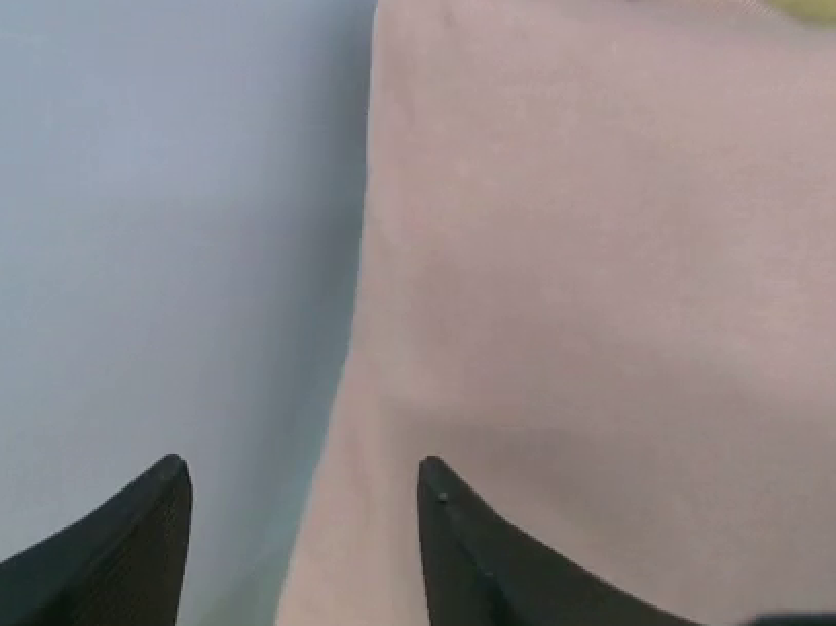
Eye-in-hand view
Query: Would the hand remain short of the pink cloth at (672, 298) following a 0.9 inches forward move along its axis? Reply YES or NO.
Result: YES
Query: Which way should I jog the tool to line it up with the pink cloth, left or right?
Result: Going by the photo, right.
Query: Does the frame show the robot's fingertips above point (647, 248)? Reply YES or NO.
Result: NO.
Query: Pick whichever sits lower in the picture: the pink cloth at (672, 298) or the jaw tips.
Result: In the picture, the jaw tips appear lower than the pink cloth at (672, 298).
